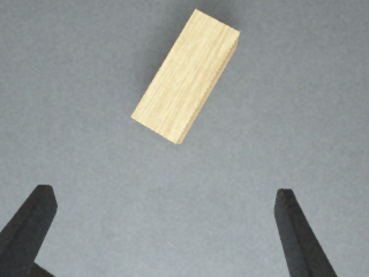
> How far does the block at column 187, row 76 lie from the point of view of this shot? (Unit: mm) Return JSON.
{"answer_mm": 195}
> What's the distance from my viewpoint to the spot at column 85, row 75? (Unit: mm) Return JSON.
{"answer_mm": 239}
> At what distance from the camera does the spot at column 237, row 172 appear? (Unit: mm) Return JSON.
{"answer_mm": 228}
